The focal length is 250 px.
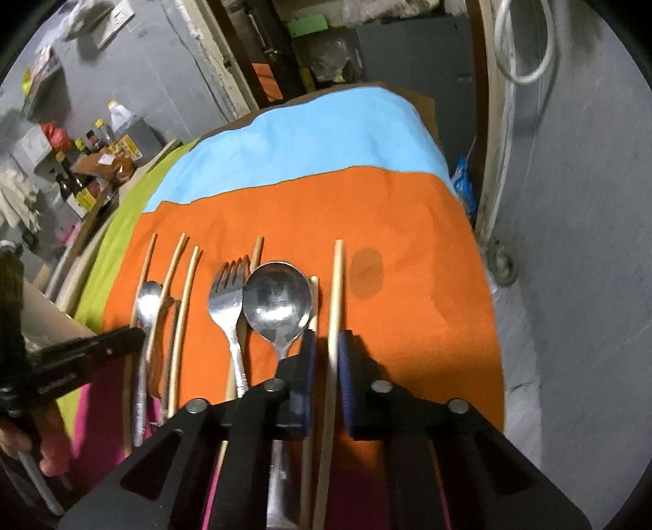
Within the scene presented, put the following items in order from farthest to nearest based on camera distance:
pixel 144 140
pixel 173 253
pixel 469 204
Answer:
pixel 469 204
pixel 144 140
pixel 173 253

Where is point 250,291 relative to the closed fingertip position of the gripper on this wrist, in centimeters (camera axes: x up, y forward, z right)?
(2.5, 1.1, -4.3)

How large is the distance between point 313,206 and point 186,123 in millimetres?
677

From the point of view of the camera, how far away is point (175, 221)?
237mm

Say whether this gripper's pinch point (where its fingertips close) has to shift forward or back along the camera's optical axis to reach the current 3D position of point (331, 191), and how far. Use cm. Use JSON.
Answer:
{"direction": "forward", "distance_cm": 4.9}

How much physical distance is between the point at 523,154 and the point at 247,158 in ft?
2.550

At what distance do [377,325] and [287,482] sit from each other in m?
0.088

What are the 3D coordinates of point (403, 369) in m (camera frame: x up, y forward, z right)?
(-0.044, 0.103, 0.036)

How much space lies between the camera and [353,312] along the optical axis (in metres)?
0.128

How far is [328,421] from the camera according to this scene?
3.78 inches

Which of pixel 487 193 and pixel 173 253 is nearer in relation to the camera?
pixel 173 253

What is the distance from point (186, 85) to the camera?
45.9 centimetres

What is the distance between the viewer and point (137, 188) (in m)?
0.367

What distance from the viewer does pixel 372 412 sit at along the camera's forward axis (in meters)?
0.067

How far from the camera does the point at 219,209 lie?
0.716 ft

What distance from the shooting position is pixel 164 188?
286 millimetres

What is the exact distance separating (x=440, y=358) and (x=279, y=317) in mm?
85

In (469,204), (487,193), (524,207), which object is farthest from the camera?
(469,204)

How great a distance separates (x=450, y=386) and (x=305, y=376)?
0.066 meters

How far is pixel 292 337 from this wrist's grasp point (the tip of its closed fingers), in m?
0.018

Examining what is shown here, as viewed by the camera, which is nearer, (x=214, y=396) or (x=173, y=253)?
(x=214, y=396)

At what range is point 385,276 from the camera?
0.132 meters

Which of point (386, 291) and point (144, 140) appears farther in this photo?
point (144, 140)

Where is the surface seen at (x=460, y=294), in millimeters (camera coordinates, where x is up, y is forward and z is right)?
(-11, 118, 72)

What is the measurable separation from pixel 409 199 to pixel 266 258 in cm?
10.4

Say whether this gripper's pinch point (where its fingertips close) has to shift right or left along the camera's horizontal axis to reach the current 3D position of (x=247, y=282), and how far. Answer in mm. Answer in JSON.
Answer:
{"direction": "left", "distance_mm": 46}

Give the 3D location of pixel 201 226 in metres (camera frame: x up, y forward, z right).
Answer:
(0.043, 0.215, -0.115)
